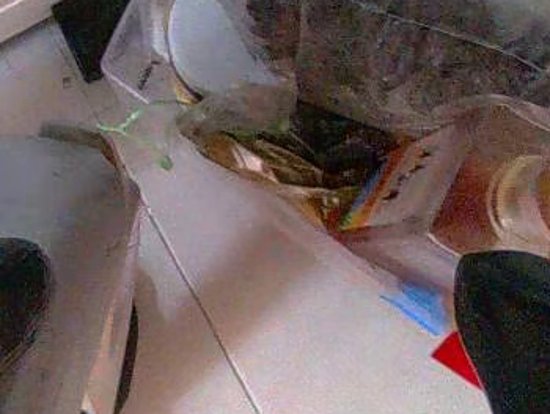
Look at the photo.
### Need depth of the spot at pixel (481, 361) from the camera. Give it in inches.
4.0

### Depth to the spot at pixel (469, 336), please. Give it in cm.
10.5

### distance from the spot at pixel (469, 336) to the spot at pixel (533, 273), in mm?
18

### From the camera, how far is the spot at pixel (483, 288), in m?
0.099

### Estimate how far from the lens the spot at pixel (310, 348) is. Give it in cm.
52.5

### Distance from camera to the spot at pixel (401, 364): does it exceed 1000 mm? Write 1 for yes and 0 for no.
0

